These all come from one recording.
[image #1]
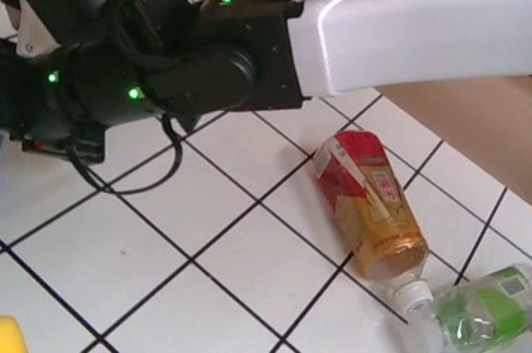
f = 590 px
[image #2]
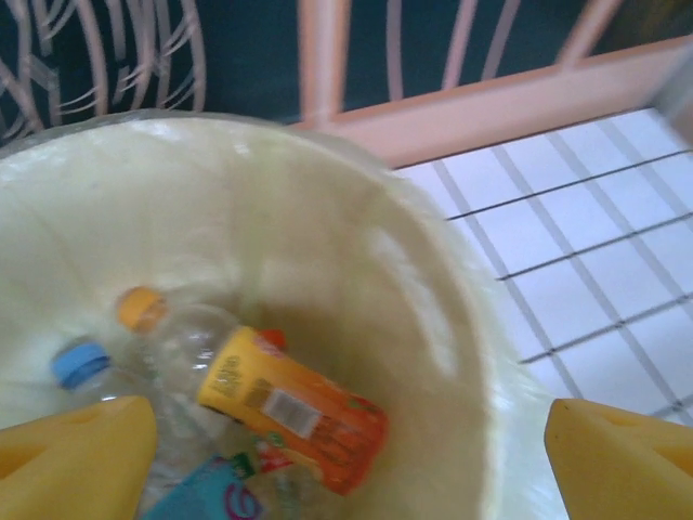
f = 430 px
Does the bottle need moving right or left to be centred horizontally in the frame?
right
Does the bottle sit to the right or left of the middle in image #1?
right
